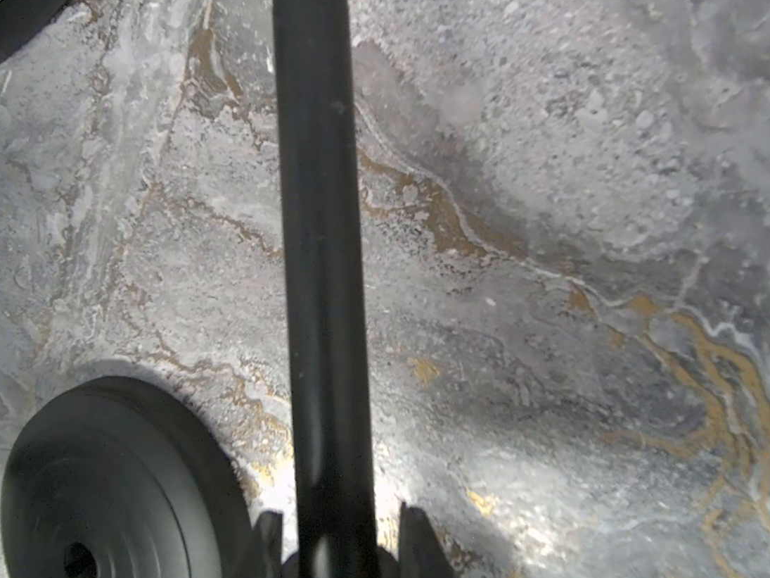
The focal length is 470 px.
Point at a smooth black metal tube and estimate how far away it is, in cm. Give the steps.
Location: (318, 150)
Edge pixels: (286, 283), (362, 278)
Span in the image = √((362 − 286)² + (283 − 278)²) = 76 px
True span ≈ 1.3 cm
Distance = focal length × true span ÷ span in the image = 470 × 1.3 ÷ 76 = 8.0 cm
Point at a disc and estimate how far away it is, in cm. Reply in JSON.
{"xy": [125, 519], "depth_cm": 16.8}
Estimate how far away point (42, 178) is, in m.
0.20
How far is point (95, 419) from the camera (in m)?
0.17
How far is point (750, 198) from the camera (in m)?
0.12
